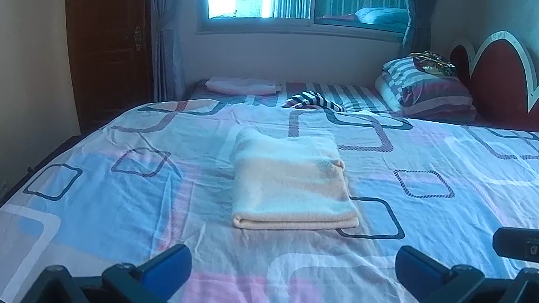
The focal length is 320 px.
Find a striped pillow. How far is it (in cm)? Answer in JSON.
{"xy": [425, 89], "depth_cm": 171.8}
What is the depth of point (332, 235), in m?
0.442
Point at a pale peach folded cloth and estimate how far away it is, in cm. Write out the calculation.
Pixel: (292, 182)
Opposite edges: (233, 179), (345, 179)
Apparent size = 345 - 233 = 112 px
True size ≈ 18.6 cm
Depth = focal length × true size / apparent size = 320 × 18.6 / 112 = 53.1 cm
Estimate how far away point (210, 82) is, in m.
2.019
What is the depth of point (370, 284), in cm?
35.9
